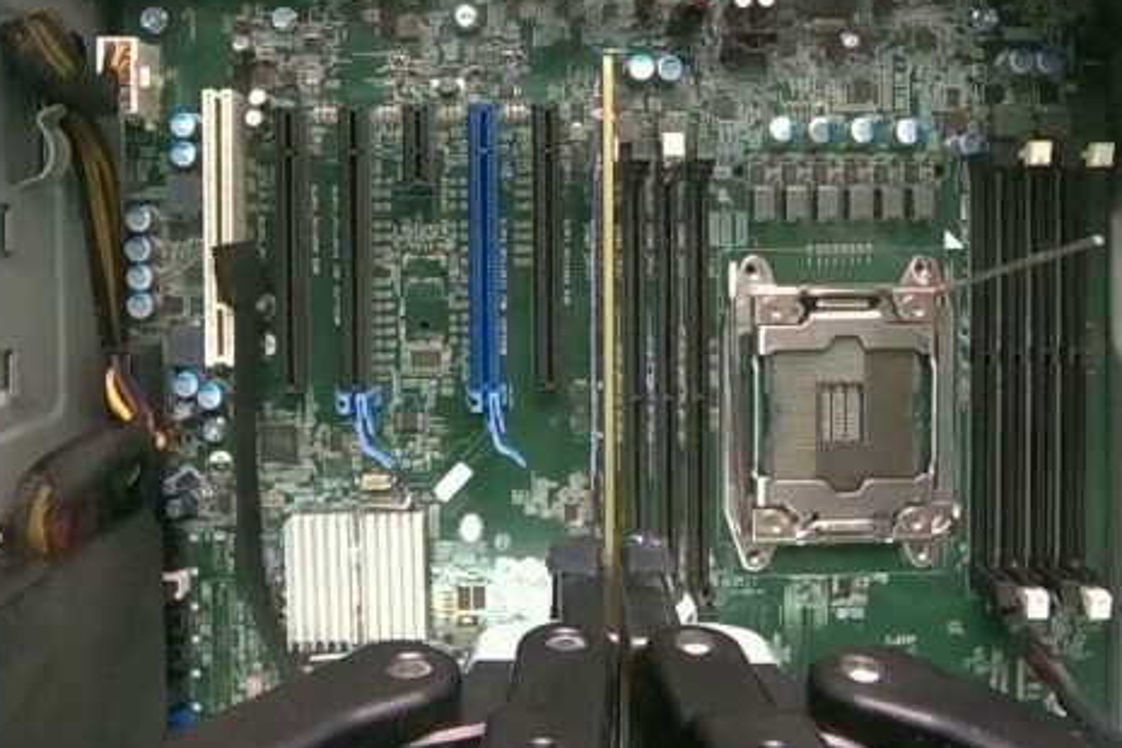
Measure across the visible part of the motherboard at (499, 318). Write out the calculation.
Real size ≈ 32.0 cm
Endpoints: (133, 329), (1105, 301)
Size in pixels = √((1105 - 133)² + (329 - 301)²) = 972 px
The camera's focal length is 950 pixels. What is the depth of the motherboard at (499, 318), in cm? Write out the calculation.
Distance from the camera = focal length × real size / size in pixels = 950 × 32.0 / 972 = 31.3 cm
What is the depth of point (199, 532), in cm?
30.8
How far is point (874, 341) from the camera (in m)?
0.31
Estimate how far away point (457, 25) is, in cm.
30.8
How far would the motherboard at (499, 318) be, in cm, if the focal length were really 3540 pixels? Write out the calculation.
Distance from the camera = focal length × real size / size in pixels = 3540 × 32.0 / 972 = 116.5 cm
